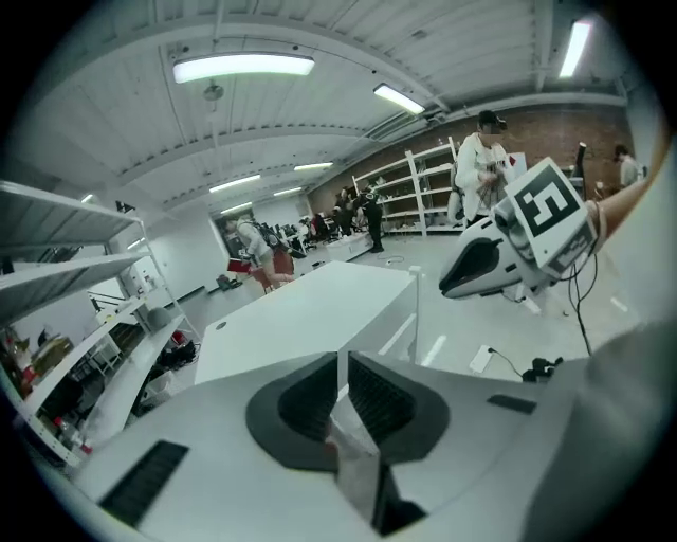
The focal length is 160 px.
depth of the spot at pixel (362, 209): 3.19 m
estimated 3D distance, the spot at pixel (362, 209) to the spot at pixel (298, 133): 2.00 m
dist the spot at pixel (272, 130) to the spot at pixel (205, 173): 1.94 m
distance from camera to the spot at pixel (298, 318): 0.55 m
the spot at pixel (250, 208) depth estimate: 4.97 m
